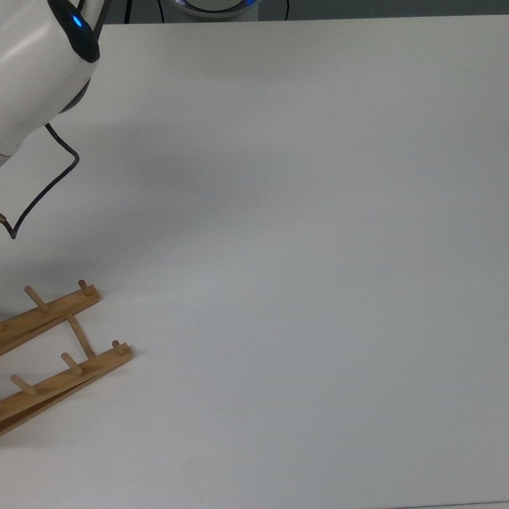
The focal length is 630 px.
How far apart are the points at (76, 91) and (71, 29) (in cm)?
5.7
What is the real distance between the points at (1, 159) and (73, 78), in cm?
10.2
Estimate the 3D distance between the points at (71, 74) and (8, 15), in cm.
6.8
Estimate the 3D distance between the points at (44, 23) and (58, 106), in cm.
7.2
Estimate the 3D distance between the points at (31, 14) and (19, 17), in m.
0.011
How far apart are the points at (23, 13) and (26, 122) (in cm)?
9.1
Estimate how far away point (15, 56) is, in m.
0.523
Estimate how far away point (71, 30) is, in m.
0.533
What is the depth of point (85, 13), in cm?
66.9
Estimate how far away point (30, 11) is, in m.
0.525
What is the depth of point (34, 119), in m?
0.558
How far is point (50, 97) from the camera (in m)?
0.549
